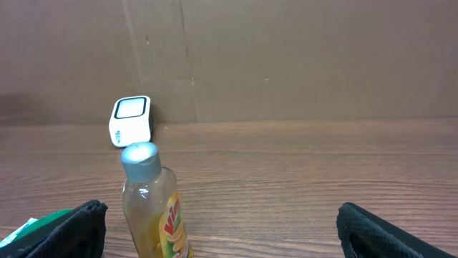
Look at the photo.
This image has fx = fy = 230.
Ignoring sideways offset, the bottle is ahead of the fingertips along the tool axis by 3.3 inches.
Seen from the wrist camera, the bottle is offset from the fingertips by 2.6 inches left.
